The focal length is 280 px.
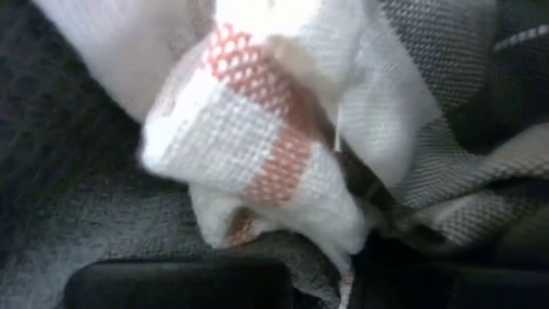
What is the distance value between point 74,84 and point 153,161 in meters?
0.04

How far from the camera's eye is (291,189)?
0.223ft

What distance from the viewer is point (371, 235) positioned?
0.07m

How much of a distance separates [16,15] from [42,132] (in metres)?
0.03

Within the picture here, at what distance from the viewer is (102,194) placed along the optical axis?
0.08m

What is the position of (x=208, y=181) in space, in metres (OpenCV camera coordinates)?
(-0.016, 0.005, 0.067)

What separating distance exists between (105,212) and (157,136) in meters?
0.04

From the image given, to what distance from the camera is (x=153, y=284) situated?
1.41 inches

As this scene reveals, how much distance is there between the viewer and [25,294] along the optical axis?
7.6cm

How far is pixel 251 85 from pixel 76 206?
0.07 meters

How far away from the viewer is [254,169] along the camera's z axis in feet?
0.22

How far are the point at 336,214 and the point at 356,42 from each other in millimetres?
41

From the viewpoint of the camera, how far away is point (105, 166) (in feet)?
0.27

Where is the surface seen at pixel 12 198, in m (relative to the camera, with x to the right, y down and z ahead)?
(-0.071, 0.011, 0.073)

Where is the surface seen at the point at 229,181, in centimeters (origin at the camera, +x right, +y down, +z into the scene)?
(-1.1, 0.5, 6.7)

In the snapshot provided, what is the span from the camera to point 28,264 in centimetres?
7.8

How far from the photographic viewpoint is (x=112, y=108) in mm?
80

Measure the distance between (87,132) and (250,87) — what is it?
0.174ft
